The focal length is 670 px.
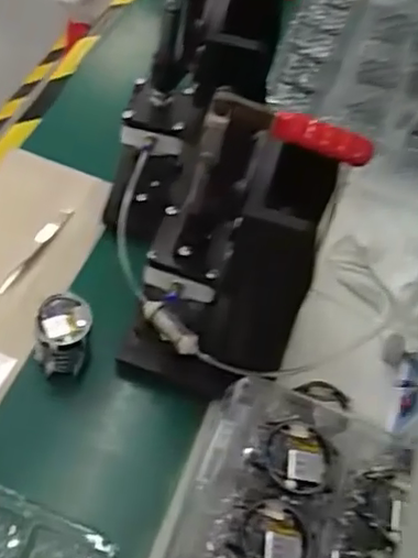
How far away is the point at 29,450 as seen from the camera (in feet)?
1.819

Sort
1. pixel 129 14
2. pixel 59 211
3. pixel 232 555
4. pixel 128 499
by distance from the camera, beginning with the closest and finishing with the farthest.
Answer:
pixel 232 555 → pixel 128 499 → pixel 59 211 → pixel 129 14

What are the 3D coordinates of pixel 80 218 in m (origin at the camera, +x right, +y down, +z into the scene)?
(-0.123, -0.058, 0.638)

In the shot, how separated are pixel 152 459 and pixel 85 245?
0.670 feet

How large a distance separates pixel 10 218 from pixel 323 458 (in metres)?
0.365

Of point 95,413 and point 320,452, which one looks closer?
point 320,452

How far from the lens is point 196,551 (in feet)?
1.342

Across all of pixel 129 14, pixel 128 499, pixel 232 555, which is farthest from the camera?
pixel 129 14

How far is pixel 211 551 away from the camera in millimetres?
405

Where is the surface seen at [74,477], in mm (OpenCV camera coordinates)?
(-110, 161, 553)

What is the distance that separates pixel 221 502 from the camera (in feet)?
1.381

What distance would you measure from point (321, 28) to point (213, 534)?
0.602 metres

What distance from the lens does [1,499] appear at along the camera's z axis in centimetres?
49.1

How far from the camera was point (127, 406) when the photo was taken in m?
0.556

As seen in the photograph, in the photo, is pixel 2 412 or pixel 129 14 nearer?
pixel 2 412

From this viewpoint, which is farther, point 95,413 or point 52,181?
point 52,181

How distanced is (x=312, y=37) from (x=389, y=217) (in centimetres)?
27.2

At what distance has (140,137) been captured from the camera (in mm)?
569

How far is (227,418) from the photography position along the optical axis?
455mm

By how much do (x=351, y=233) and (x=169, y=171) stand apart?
183 millimetres

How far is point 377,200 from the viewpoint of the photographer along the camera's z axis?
26.56 inches

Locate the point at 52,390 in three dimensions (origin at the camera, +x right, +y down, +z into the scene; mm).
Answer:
(-130, 92, 557)
